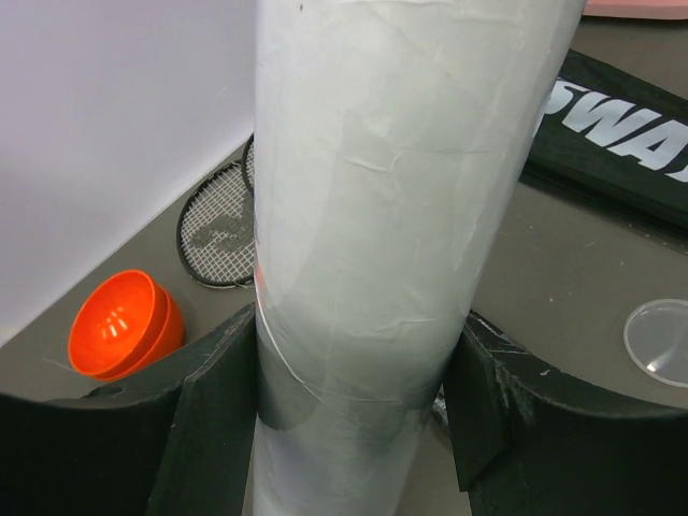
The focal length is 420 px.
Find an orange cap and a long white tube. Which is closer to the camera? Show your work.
Orange cap: at (124, 323), depth ≈ 44.8 cm
Long white tube: at (398, 215), depth ≈ 7.5 cm
Comparison: 7.5 < 44.8
Answer: long white tube
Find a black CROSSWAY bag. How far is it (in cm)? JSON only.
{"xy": [624, 129], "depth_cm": 39.7}
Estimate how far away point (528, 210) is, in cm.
40.9
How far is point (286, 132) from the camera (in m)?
0.07
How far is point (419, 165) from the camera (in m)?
0.07
